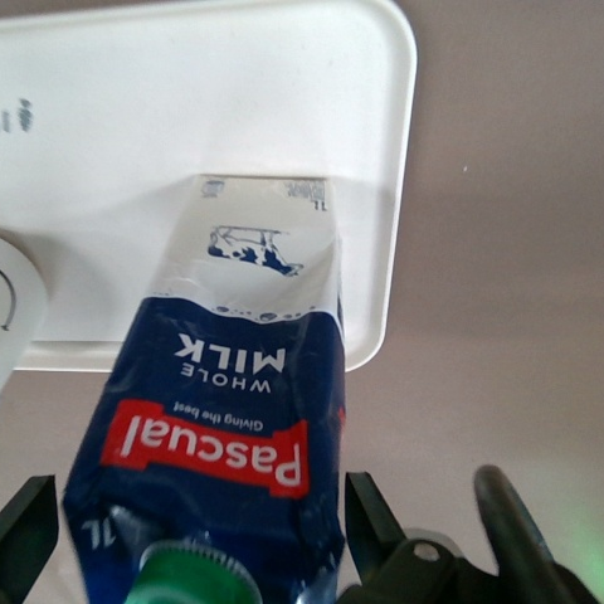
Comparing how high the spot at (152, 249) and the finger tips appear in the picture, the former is higher.
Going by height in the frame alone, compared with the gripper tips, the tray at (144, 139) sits higher.
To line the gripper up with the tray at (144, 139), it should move 4 centimeters left and 14 centimeters up.
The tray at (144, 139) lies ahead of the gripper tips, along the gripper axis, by 11 centimeters.
